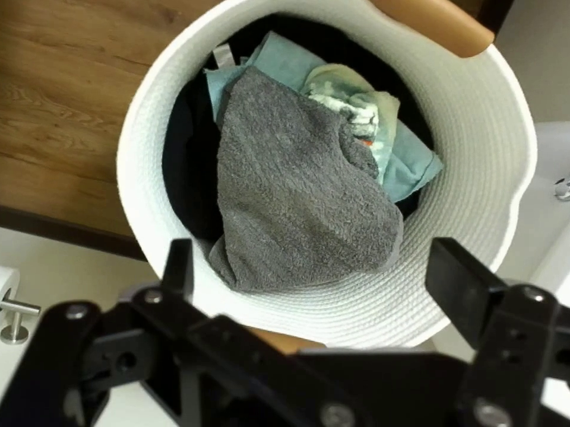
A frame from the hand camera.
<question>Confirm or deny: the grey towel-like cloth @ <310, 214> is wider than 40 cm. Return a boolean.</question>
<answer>False</answer>
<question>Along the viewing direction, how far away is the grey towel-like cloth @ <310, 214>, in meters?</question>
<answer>0.482 m.</answer>
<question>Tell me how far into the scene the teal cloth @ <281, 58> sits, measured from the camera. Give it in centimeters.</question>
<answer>52.2 cm.</answer>
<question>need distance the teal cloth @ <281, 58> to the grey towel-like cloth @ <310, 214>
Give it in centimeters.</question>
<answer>19.4 cm.</answer>
